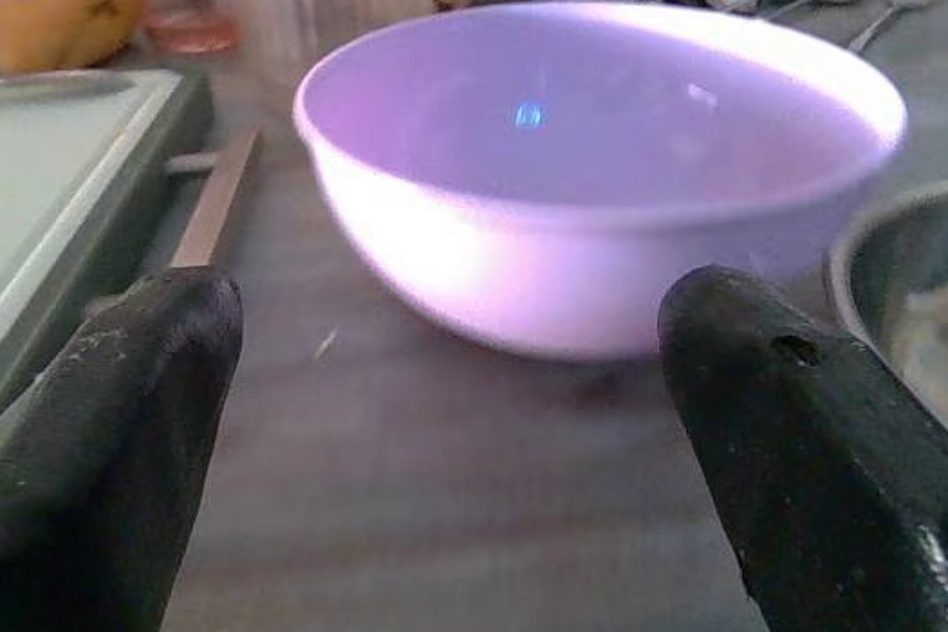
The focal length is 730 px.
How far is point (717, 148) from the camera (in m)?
0.208
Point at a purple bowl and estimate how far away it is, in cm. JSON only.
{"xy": [602, 176], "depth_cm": 22.4}
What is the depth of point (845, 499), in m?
0.061
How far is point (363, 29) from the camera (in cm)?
31.2
